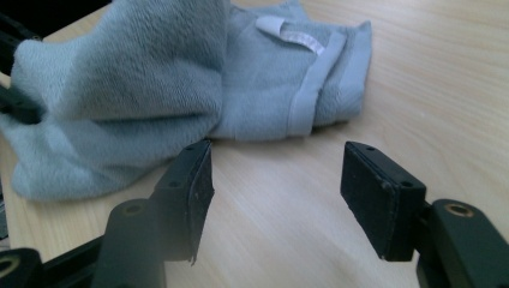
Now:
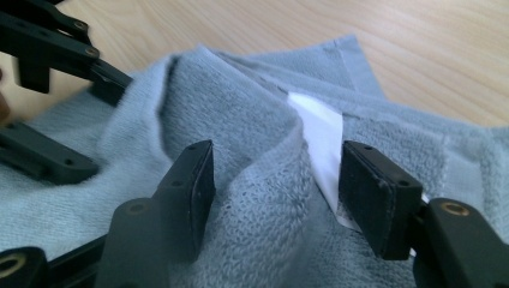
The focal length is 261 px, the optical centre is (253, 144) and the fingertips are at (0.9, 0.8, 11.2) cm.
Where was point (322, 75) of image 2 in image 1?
[278, 14]
